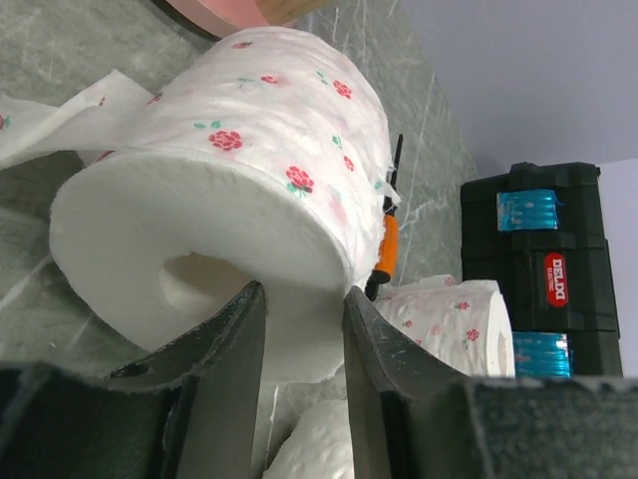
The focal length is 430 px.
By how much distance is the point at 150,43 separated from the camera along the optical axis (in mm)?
226

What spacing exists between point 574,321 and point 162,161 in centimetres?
62.3

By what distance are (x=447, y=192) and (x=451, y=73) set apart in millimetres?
192

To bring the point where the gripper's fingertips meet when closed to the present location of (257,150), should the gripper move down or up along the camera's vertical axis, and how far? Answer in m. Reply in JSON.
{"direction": "up", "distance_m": 0.043}

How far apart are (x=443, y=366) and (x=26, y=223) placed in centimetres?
16.5

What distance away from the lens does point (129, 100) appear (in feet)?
0.624

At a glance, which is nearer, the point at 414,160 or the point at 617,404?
the point at 617,404

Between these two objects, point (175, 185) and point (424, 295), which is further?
point (424, 295)

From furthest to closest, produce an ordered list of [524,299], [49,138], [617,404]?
1. [524,299]
2. [49,138]
3. [617,404]

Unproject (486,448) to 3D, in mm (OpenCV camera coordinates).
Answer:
(12, 15, 31)

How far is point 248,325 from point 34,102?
0.417 ft

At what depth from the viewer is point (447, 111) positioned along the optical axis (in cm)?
73.1

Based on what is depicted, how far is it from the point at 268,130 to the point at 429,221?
0.490 meters

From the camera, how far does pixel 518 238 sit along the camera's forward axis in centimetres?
64.9

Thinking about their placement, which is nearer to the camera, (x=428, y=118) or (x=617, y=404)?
(x=617, y=404)

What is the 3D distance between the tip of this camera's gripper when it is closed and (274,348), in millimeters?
28

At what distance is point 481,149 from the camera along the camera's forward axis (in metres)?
0.854

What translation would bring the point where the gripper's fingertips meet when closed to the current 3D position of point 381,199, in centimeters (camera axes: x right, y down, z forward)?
(2.8, -3.4, 1.7)

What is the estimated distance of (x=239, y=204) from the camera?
0.118 m

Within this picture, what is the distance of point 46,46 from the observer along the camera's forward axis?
181mm

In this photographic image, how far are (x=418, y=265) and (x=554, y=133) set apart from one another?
1.481ft

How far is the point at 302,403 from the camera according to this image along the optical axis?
1.004ft

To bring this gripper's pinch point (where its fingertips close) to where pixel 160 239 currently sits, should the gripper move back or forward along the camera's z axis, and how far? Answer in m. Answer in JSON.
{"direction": "back", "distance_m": 0.018}

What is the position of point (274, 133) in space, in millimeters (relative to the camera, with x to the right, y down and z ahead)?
(-13, -32, 128)

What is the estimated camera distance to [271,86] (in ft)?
0.482

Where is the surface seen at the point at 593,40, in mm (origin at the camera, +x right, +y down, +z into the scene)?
(383, -277, 590)

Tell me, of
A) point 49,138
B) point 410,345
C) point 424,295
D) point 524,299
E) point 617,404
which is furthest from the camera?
point 524,299
